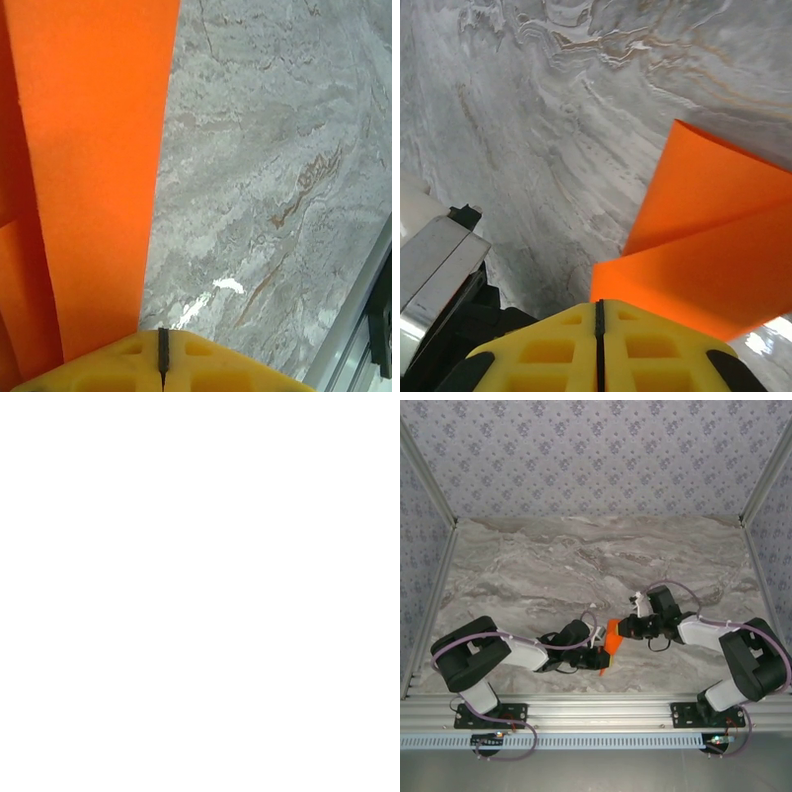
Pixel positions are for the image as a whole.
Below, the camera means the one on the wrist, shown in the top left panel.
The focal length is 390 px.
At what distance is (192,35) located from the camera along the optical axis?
10.6cm

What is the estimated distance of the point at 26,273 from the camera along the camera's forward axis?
0.065 m

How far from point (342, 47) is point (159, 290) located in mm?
157

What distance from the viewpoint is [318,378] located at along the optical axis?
195mm

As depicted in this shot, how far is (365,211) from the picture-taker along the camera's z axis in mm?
241

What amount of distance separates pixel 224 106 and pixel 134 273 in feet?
0.204

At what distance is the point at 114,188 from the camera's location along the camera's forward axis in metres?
0.074

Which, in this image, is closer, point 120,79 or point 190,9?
point 120,79

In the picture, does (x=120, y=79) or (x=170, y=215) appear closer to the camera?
(x=120, y=79)

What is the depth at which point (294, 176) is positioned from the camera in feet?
0.525

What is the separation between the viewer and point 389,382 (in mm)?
307

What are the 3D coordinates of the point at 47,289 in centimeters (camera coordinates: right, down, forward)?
(-2.7, 1.7, 6.8)

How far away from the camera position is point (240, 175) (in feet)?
0.422

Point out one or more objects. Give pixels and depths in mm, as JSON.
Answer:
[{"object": "paper", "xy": [83, 118], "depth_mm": 67}]

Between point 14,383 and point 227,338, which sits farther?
point 227,338

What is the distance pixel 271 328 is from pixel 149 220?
92 millimetres

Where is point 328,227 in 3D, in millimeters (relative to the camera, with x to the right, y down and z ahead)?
(63, 15, 193)
